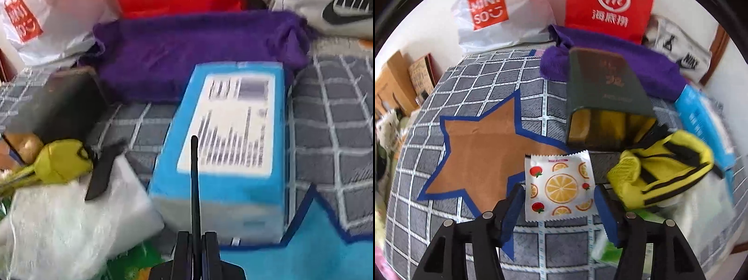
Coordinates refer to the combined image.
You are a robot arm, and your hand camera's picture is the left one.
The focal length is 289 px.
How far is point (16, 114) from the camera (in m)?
0.295
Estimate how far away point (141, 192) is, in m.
0.208
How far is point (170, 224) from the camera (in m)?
0.216
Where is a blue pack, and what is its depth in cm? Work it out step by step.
Position in the image: (228, 148)
Opposite edges: (159, 155), (288, 153)
Size in the image = √((288 − 159)² + (155 − 153)²) = 129 px
Real size ≈ 9.2 cm
Depth = focal length × real size / size in the image = 289 × 9.2 / 129 = 20.6 cm
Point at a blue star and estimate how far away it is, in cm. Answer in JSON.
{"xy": [308, 265], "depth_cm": 18.6}
